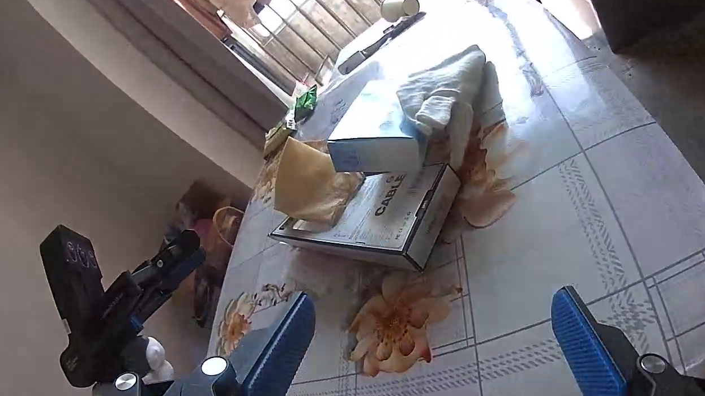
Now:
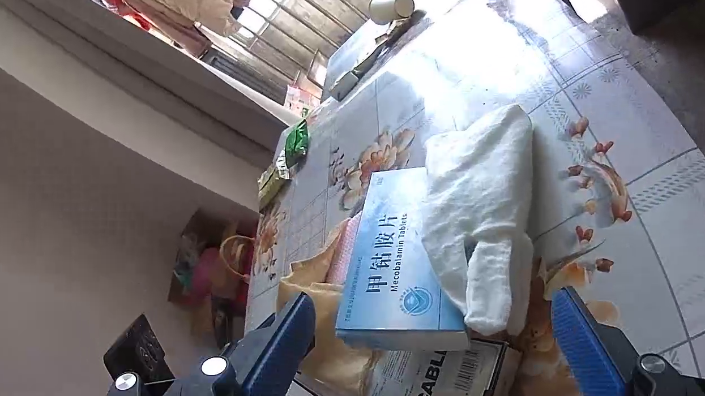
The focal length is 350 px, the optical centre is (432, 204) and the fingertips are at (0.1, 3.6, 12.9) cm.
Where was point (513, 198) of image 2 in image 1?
[462, 80]
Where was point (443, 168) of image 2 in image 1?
[417, 70]
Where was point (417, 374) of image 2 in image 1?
[379, 197]
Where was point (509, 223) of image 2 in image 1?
[456, 90]
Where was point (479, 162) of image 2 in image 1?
[443, 67]
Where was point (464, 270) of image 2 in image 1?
[420, 108]
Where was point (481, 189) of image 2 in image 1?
[440, 75]
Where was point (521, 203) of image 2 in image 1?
[467, 86]
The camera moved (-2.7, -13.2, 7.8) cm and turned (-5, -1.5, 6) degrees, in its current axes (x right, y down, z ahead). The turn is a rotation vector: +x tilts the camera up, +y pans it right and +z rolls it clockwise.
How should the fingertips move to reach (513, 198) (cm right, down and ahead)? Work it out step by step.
In image 1: (462, 80)
Lens distortion: small
Corrected for the turn = (462, 80) rotated by (5, 1.5, -6) degrees = (457, 41)
Shift in y = 41 - 198 = -157 px
Pixels from centre = 41 - 204 = -163 px
Depth = (focal length * move down - pixels from centre * move ahead) / shift = (350 * (-13.2) - (-163) * 7.8) / (-157) = (-4620 - (-1271.4)) / (-157) = -3348.6 / (-157) = 21.3 cm
Right of the camera = (x - centre x) * depth / focal length = (513 - 432) * 21.3 / 350 = 4.9 cm
Down from the camera = (y - centre y) * depth / focal length = (198 - 204) * 21.3 / 350 = -0.4 cm
Offset = (right, down, depth) - fingertips = (4.9, -0.4, 21.3) - (0.1, 3.6, 12.9) = (4.8, -4.0, 8.4) cm
Between the fingers? no
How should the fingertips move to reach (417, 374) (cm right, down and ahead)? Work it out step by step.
In image 1: (379, 197)
Lens distortion: too large to triangulate
Depth by eye: about 19.9 cm
Right of the camera: about -1.0 cm
Down from the camera: about 10.5 cm
Offset = (right, down, depth) - fingertips = (-1.0, 10.5, 19.9) - (0.1, 3.6, 12.9) = (-1.1, 6.9, 7.0) cm
Between the fingers? no
